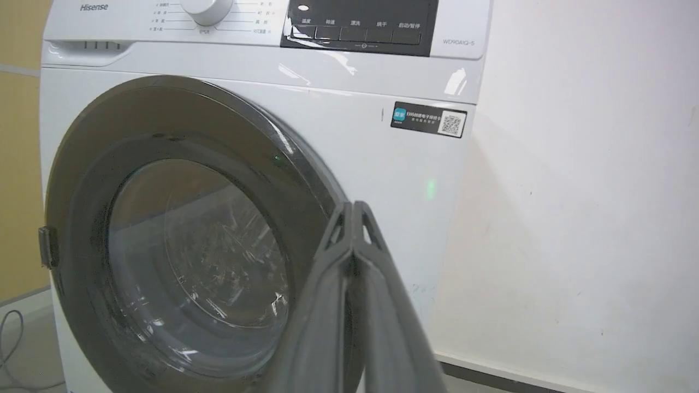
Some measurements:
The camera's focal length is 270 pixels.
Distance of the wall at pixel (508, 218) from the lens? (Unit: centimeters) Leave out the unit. 72.6
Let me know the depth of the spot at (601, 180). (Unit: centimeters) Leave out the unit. 66.5
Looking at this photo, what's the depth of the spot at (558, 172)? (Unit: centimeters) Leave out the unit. 68.2
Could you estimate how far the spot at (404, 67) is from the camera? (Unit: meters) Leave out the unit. 0.250
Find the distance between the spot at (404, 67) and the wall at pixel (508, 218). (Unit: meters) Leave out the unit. 0.638
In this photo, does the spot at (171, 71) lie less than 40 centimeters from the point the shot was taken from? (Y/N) Y
